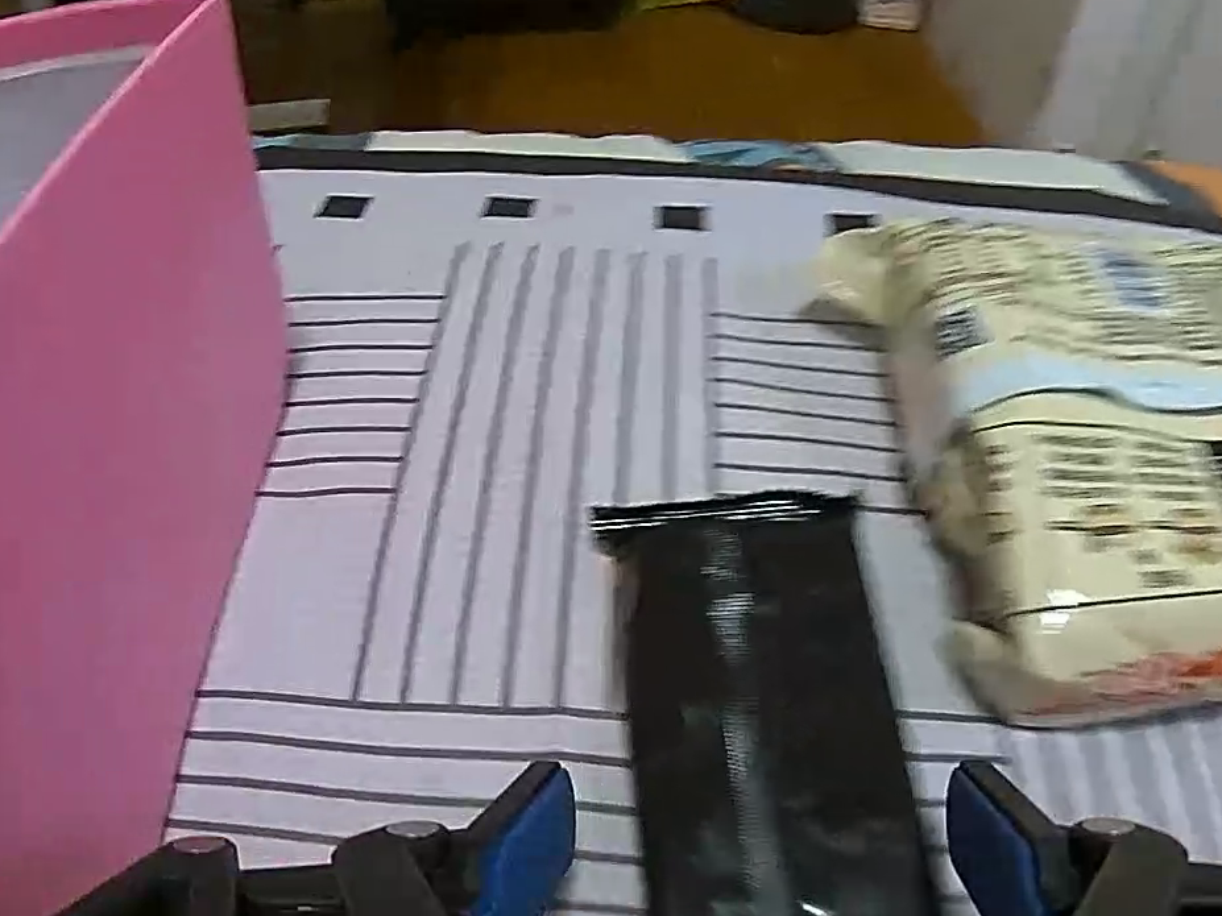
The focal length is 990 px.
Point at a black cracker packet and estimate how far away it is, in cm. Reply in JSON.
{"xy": [786, 865], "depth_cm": 16.0}
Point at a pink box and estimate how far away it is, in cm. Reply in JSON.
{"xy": [16, 216], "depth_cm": 10.2}
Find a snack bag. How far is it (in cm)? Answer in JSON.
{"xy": [1181, 484], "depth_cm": 19.3}
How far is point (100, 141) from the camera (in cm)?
12.0
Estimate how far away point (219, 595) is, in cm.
18.8
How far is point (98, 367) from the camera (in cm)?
13.1
